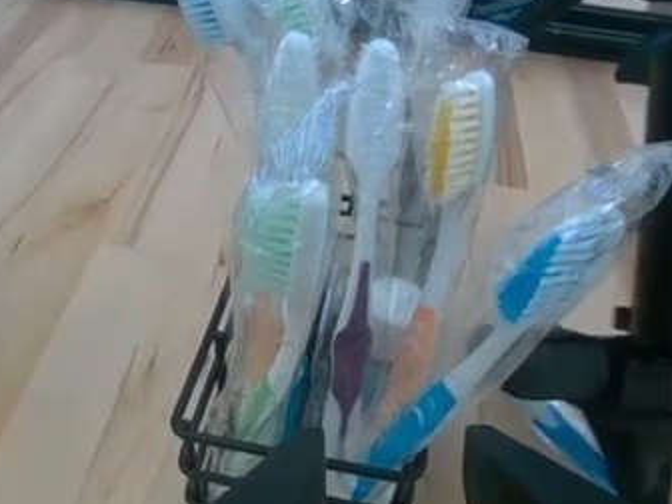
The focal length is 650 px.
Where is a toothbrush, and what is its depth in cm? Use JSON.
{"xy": [375, 111], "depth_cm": 15.2}
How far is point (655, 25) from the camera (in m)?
0.60
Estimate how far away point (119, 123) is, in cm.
45.9
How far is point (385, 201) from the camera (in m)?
0.16
